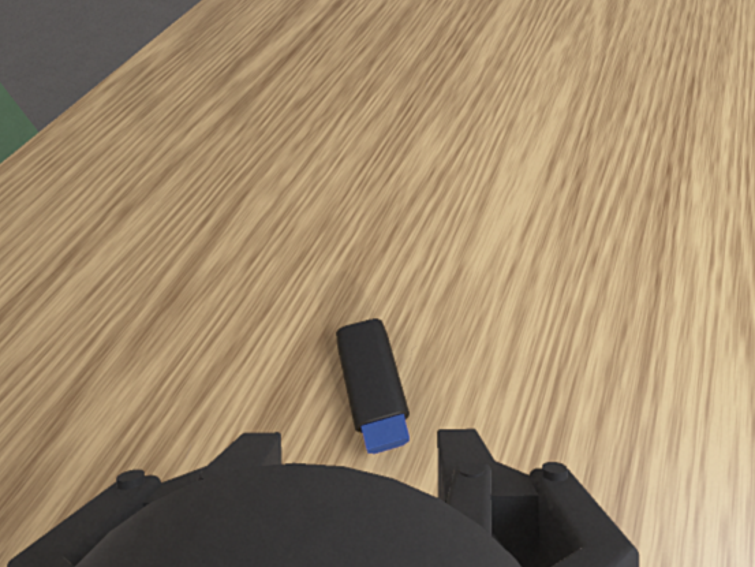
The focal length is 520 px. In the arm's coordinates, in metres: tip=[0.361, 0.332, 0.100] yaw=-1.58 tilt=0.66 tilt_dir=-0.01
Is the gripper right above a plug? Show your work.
Plug: at (373, 385)
Where the gripper would land if it went straight down: (379, 519)
Error right in the image ≈ -0.002 m
Error up in the image ≈ 0.044 m
Image right, in the arm's axes = (cos(yaw), sin(yaw)) = (cos(-1.58), sin(-1.58)) = (-0.009, -1.000)
Image up, in the arm's axes = (-sin(yaw), cos(yaw)) = (1.000, -0.009)
Move = error right * image right + error up * image up = -0.002 * (-0.009, -1.000) + 0.044 * (1.000, -0.009) = (0.044, 0.002) m
Goal = tip + move = (0.361, 0.332) + (0.044, 0.002) = (0.405, 0.334) m
Length of the move = sqrt(0.044^2 + 0.002^2) = 0.044 m
Lined up (within 0.02 m)? 0.044 >= 0.02, so no
